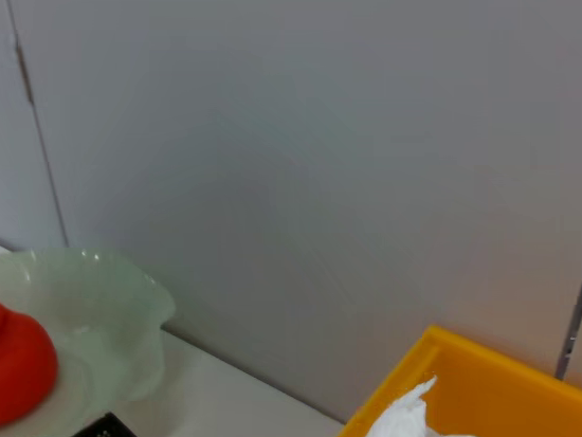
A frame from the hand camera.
[request] Estimate the camera's range to the spot at pixel (x=346, y=117).
[reply] 13.0 in.
[request] Guess how far the spot at pixel (x=185, y=203) is from the lens.
[reply] 17.1 in.
[request] Depth to the spot at pixel (x=455, y=44), please.
[reply] 11.1 in.
[request] Guess how far the spot at pixel (x=164, y=175) is from the lens.
[reply] 17.1 in.
